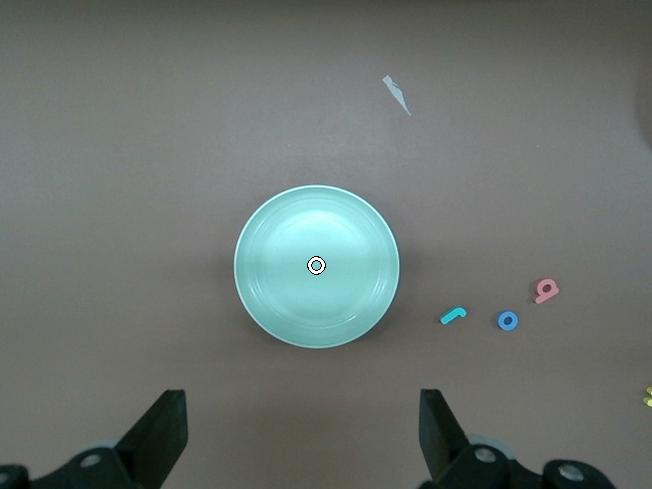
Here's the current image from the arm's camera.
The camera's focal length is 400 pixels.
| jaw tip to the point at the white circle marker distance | 333 mm |
